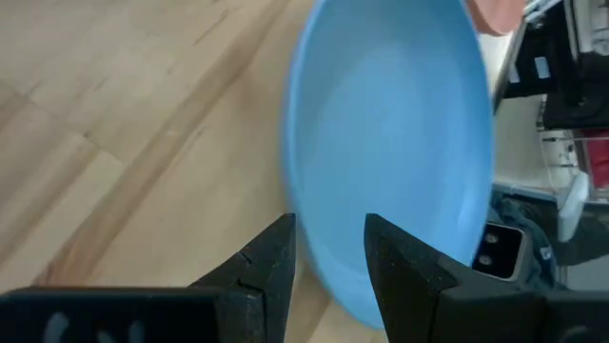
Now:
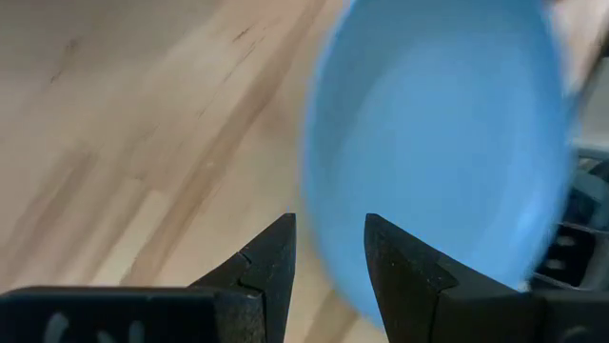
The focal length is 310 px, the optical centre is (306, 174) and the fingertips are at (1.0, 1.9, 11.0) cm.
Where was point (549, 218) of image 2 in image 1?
[483, 216]
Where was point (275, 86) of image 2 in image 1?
[248, 59]
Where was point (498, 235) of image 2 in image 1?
[440, 232]
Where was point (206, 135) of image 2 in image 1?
[171, 99]
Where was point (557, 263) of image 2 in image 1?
[486, 259]
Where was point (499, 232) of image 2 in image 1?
[441, 228]
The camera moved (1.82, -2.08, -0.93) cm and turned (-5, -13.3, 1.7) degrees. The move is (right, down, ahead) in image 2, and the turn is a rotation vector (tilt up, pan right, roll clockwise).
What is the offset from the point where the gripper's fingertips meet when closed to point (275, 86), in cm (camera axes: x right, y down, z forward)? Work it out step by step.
In image 1: (248, 59)
Lens distortion: small
Corrected for the turn = (248, 59) rotated by (5, 13.3, -1.7) degrees = (316, 30)
Disparity in y = 30 - 86 = -56 px
Pixels from centre = 30 - 174 = -144 px
Depth = (focal length × move down - pixels from centre × move ahead) / disparity = (310 × (-2.08) - (-144) × (-0.93)) / (-56) = (-644.8 - 133.92) / (-56) = -778.72 / (-56) = 13.9 cm
Right of the camera = (x - centre x) × depth / focal length = (275 - 306) × 13.9 / 310 = -1.4 cm
Down from the camera = (y - centre y) × depth / focal length = (86 - 174) × 13.9 / 310 = -3.9 cm
Offset = (right, down, depth) - fingertips = (-1.4, -3.9, 13.9) - (1.0, 1.9, 11.0) = (-2.4, -5.8, 2.9) cm
Between the fingers? no
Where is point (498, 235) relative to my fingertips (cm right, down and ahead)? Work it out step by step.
In image 1: (440, 232)
Lens distortion: small
Corrected for the turn = (440, 232) rotated by (5, 13.3, -1.7) degrees = (536, 205)
Disparity in x = 536 - 498 = 38 px
Pixels from centre = 536 - 306 = 230 px
Depth = (focal length × move right - pixels from centre × move ahead) / disparity = (310 × 1.82 - 230 × (-0.93)) / 38 = (564.2 - (-213.9)) / 38 = 778.1 / 38 = 20.5 cm
Right of the camera = (x - centre x) × depth / focal length = (498 - 306) × 20.5 / 310 = 12.7 cm
Down from the camera = (y - centre y) × depth / focal length = (235 - 174) × 20.5 / 310 = 4.0 cm
Offset = (right, down, depth) - fingertips = (12.7, 4.0, 20.5) - (1.0, 1.9, 11.0) = (11.7, 2.1, 9.5) cm
Between the fingers? no
